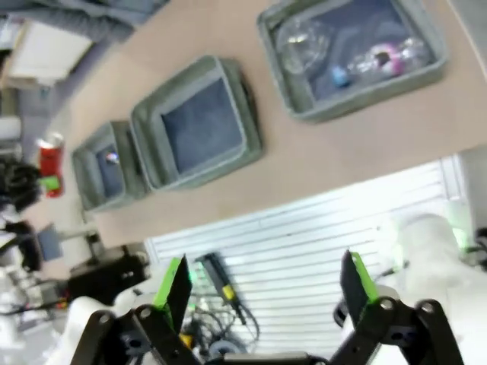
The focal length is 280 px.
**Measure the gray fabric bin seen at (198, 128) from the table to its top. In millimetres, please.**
78 mm.

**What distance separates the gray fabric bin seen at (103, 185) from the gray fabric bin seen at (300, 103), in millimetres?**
716 mm.

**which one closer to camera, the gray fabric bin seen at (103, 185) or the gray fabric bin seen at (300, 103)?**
The gray fabric bin seen at (300, 103).

